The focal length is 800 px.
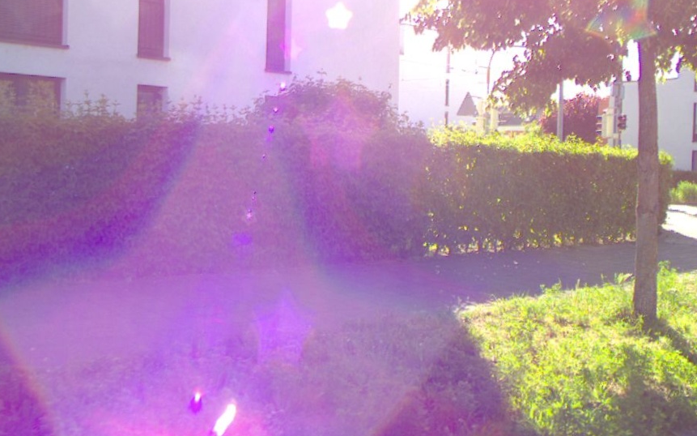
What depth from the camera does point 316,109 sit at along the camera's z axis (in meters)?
12.1

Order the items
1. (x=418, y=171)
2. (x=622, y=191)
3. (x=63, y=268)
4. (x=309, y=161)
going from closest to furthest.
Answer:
1. (x=63, y=268)
2. (x=309, y=161)
3. (x=418, y=171)
4. (x=622, y=191)

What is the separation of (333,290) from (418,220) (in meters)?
3.08

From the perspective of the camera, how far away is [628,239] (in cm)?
1396

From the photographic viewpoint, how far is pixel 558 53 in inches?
304

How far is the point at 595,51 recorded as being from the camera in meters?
7.62

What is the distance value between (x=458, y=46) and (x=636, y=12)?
8.16 ft

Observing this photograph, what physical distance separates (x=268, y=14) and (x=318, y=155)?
27.1 ft

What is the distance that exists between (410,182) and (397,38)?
1011 centimetres

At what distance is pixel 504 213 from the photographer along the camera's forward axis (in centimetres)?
1218

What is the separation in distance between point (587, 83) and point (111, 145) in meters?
4.63

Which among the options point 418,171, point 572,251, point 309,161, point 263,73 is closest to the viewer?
point 309,161

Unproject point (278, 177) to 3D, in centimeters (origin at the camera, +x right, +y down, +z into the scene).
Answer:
(-80, -44, 913)

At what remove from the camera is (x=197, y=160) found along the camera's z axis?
327 inches

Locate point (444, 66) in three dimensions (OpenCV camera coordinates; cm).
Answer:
(842, -1285, 7163)

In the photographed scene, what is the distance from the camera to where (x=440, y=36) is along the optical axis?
8405mm

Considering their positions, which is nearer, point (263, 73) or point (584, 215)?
point (584, 215)

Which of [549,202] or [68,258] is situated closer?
[68,258]

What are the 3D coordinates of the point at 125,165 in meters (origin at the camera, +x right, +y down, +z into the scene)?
(-2.23, -0.50, 7.81)

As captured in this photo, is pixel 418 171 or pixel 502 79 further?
pixel 418 171

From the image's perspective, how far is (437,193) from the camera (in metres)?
10.8

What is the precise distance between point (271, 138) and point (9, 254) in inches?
123

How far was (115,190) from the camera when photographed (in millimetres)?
7720
